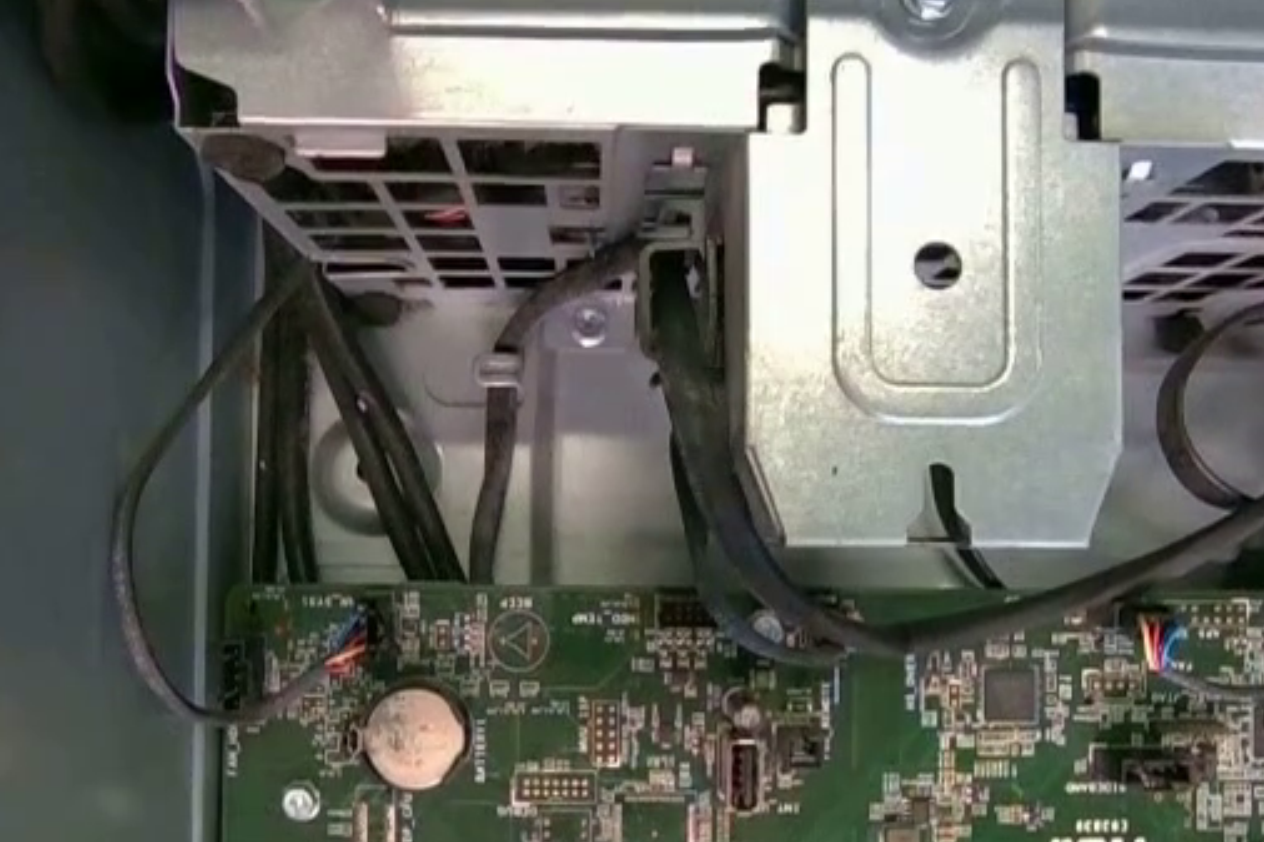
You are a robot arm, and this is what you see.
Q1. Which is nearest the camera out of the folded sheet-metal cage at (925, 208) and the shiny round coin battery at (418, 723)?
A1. The folded sheet-metal cage

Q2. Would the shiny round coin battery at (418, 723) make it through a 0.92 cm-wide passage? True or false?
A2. False

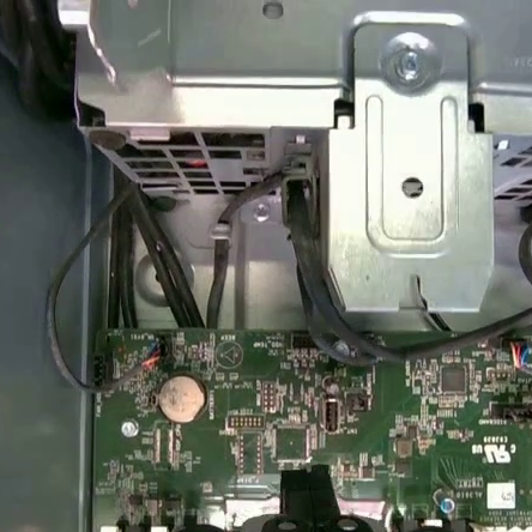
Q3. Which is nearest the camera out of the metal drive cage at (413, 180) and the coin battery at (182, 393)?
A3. The metal drive cage

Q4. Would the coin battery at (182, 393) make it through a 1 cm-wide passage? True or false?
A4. False

